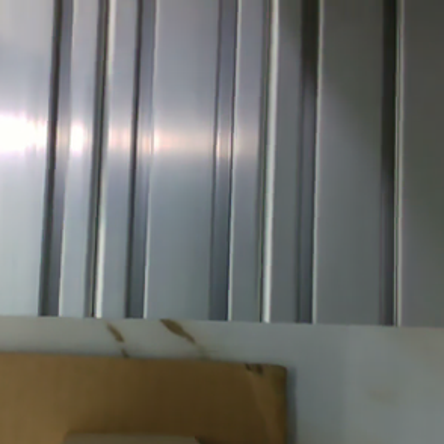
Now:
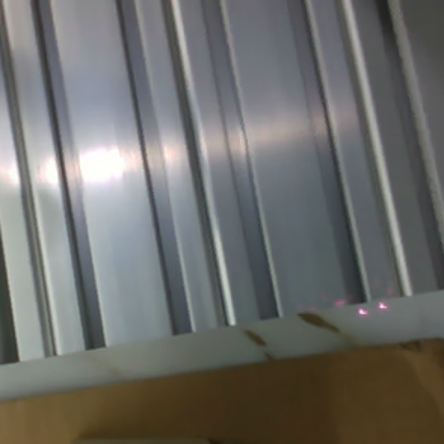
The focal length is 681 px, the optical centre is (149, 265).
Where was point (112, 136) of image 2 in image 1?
[23, 111]
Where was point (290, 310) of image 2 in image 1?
[154, 311]
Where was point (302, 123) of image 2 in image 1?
[206, 138]
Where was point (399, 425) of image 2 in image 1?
[231, 440]
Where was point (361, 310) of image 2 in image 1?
[219, 327]
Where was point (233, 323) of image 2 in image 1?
[99, 315]
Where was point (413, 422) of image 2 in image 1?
[244, 440]
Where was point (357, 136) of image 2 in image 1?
[254, 162]
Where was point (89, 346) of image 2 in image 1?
out of view
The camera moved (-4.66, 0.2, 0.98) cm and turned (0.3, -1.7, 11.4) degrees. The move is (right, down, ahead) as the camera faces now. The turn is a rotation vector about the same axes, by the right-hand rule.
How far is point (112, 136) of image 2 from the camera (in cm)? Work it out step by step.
Same point in image 1: (23, 111)
Lens distortion: small
With the camera's turn undone = (23, 111) rotated by (-0.3, 1.7, -11.4) degrees = (16, 141)
Disparity in x = 16 - 112 = -96 px
Pixels from centre = 16 - 149 = -133 px
Depth = (focal length * move right - pixels from centre * move ahead) / disparity = (681 * (-4.66) - (-133) * 0.98) / (-96) = (-3173.46 - (-130.34)) / (-96) = -3043.12 / (-96) = 31.7 cm
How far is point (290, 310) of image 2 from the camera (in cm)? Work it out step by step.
Same point in image 1: (154, 311)
Lens distortion: small
With the camera's turn undone = (154, 311) rotated by (-0.3, 1.7, -11.4) degrees = (183, 311)
Disparity in x = 183 - 290 = -107 px
Pixels from centre = 183 - 149 = 34 px
Depth = (focal length * move right - pixels from centre * move ahead) / disparity = (681 * (-4.66) - 34 * 0.98) / (-107) = (-3173.46 - 33.32) / (-107) = -3206.78 / (-107) = 30.0 cm
